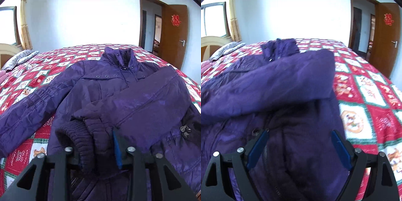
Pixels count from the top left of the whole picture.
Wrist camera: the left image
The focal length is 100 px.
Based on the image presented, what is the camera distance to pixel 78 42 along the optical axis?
70.43 inches

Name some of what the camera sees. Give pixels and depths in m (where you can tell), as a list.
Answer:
- striped pillow (15, 59)
- purple padded jacket (98, 86): 0.254 m
- brown door (175, 34)

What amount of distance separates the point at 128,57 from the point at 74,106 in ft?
0.940

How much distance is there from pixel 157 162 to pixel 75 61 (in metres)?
0.567

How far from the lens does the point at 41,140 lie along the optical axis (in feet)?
0.525

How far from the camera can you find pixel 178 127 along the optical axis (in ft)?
0.454

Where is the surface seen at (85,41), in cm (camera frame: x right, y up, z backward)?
(-31.3, 130.9, -179.9)

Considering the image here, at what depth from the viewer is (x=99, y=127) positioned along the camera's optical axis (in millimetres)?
107

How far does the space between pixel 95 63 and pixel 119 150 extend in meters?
0.349

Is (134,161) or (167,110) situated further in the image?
(167,110)

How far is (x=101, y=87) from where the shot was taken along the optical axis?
10.18 inches

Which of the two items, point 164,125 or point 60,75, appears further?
point 60,75

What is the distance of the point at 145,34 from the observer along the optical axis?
9.560 feet

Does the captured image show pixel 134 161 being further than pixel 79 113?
No

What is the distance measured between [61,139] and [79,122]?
0.131 feet

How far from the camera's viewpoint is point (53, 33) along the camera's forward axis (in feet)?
5.027

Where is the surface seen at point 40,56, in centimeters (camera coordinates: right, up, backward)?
(-72.8, 55.4, -90.8)

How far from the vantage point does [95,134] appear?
99 mm
